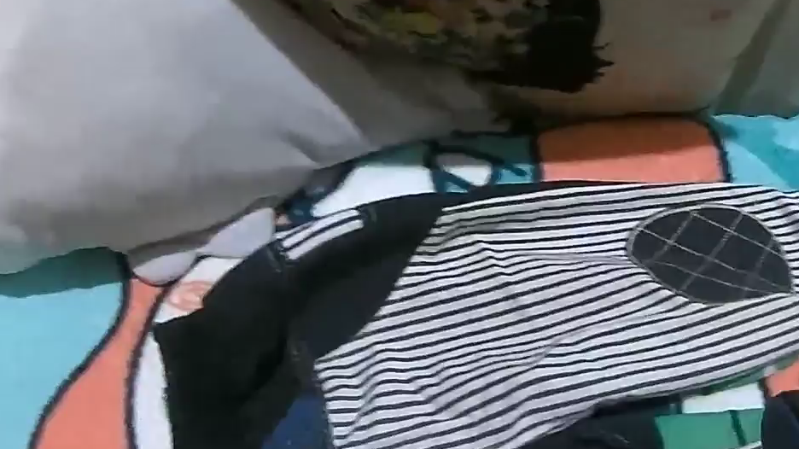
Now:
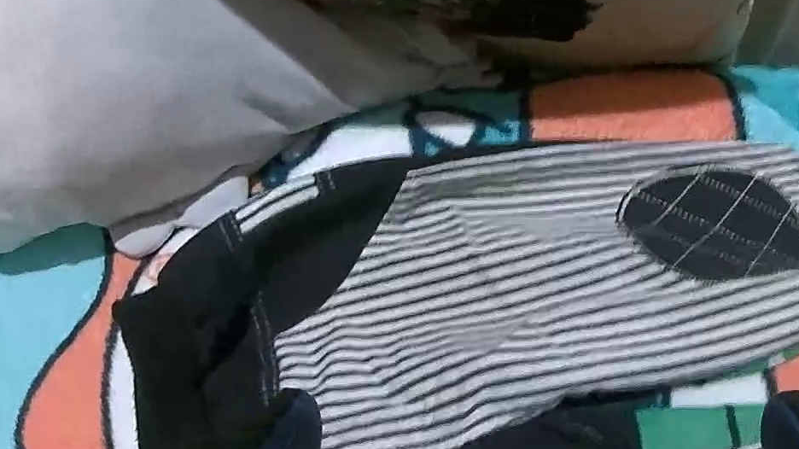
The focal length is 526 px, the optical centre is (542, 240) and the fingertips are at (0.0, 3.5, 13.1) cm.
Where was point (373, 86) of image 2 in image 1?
[396, 128]
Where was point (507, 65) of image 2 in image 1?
[515, 112]
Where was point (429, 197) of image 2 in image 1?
[460, 231]
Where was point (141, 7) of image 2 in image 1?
[186, 35]
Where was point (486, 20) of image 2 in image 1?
[511, 71]
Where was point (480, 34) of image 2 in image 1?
[497, 84]
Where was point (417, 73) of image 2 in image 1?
[436, 117]
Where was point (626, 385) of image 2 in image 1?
[647, 394]
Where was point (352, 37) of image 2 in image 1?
[378, 81]
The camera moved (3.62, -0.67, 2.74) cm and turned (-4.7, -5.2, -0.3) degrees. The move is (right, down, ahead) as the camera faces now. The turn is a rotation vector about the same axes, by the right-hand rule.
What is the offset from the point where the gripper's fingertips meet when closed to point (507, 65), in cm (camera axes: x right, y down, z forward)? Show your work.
In image 1: (515, 112)
Lens distortion: small
Without the rotation = (515, 112) rotated by (4.7, 5.2, 0.3) degrees = (564, 65)
Disparity in x = 564 − 507 = 57 px
Pixels from centre = 564 − 542 = 22 px
Depth = (focal length × move right − pixels from centre × move ahead) ÷ disparity = (526 × 3.62 − 22 × 2.74) ÷ 57 = (1904.12 − 60.28) ÷ 57 = 1843.84 ÷ 57 = 32.3 cm
Right of the camera ≈ -2.2 cm
Down from the camera ≈ -11.2 cm
Offset = (right, down, depth) − fingertips = (-2.2, -11.2, 32.3) − (0.0, 3.5, 13.1) = (-2.2, -14.7, 19.2) cm
If I closed now, would that point be between the fingertips? no
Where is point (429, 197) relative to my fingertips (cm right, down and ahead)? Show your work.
In image 1: (460, 231)
Lens distortion: small
Without the rotation = (460, 231) rotated by (4.7, 5.2, 0.3) degrees = (508, 188)
Disparity in x = 508 − 429 = 79 px
Pixels from centre = 508 − 542 = -34 px
Depth = (focal length × move right − pixels from centre × move ahead) ÷ disparity = (526 × 3.62 − (-34) × 2.74) ÷ 79 = (1904.12 − (-93.16)) ÷ 79 = 1997.28 ÷ 79 = 25.3 cm
Right of the camera = (x − centre x) × depth ÷ focal length = (429 − 542) × 25.3 ÷ 526 = -5.4 cm
Down from the camera = (y − centre y) × depth ÷ focal length = (197 − 240) × 25.3 ÷ 526 = -2.1 cm
Offset = (right, down, depth) − fingertips = (-5.4, -2.1, 25.3) − (0.0, 3.5, 13.1) = (-5.4, -5.6, 12.2) cm
If I closed now, would that point be between the fingertips? no
